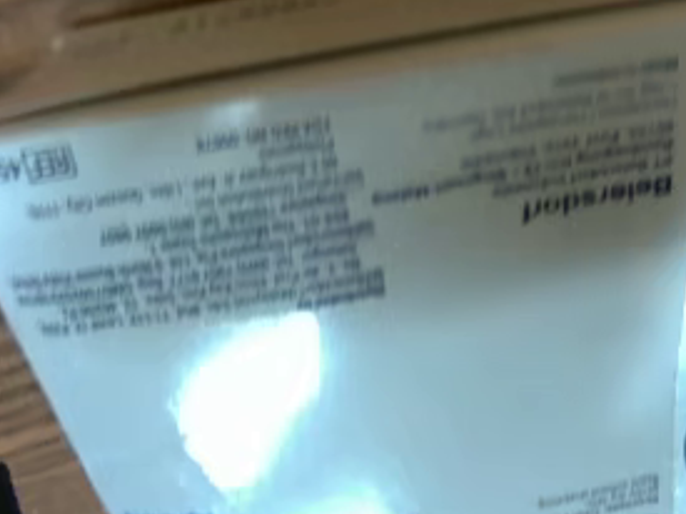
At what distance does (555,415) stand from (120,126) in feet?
0.16

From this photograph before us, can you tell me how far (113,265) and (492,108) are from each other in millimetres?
35

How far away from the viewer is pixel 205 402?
79 mm

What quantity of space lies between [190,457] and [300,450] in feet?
0.04

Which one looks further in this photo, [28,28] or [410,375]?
[28,28]

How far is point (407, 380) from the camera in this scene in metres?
0.08

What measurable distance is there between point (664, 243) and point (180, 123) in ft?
0.14

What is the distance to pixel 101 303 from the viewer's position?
7.3 cm

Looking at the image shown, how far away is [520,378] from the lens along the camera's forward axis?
78 millimetres

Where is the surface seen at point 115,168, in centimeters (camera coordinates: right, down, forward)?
(-1.8, -0.7, 6.6)

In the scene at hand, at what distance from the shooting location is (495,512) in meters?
0.09

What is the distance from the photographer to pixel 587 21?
6.4 centimetres

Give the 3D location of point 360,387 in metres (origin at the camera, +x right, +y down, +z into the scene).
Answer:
(0.002, 0.012, 0.078)

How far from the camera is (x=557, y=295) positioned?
0.07m

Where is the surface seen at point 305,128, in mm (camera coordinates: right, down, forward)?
(-3, -10, 65)

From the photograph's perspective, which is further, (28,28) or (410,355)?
(28,28)

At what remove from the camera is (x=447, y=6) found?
75mm

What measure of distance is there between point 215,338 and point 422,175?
0.95 inches

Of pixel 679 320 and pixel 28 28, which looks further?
pixel 28 28

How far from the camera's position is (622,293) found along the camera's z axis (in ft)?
0.24

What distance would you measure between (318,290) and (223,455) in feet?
0.07
